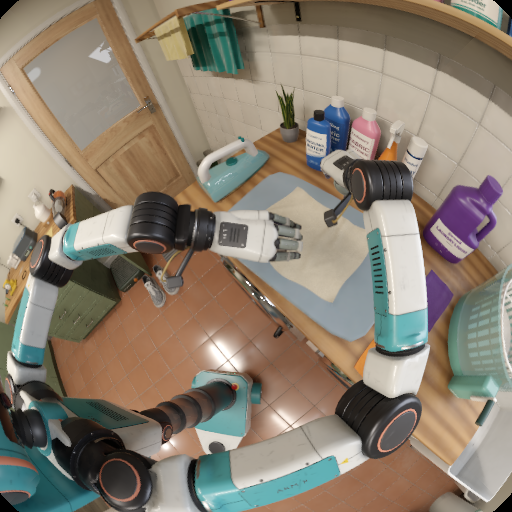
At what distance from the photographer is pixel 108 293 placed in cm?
145.1

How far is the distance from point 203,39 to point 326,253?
1054 millimetres

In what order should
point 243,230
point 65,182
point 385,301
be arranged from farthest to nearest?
1. point 65,182
2. point 243,230
3. point 385,301

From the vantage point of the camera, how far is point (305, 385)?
1119 mm

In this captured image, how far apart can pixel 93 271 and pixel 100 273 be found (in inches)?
4.15

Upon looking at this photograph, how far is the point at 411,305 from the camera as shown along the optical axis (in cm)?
19.0

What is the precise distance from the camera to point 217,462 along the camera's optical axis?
165 millimetres

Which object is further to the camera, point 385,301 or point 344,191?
point 344,191

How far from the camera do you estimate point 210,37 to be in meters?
0.53

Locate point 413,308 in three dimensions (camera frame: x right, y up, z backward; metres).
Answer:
(0.181, -0.060, -0.189)

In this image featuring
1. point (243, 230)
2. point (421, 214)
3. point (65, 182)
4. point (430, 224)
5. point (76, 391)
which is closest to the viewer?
point (243, 230)

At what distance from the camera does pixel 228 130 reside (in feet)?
4.28

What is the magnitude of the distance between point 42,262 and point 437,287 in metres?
0.94

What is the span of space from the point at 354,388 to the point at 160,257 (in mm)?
1789

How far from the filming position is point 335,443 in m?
0.15

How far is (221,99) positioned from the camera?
1.06 meters

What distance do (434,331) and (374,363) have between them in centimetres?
37.0

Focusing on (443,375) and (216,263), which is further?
(216,263)

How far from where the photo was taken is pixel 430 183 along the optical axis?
50.4 cm

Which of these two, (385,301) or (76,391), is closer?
(385,301)

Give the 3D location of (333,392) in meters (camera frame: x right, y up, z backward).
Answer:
(0.486, -0.855, -1.064)

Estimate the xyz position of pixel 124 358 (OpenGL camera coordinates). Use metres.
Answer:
(-1.084, -0.845, -1.355)

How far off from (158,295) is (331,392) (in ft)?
4.63
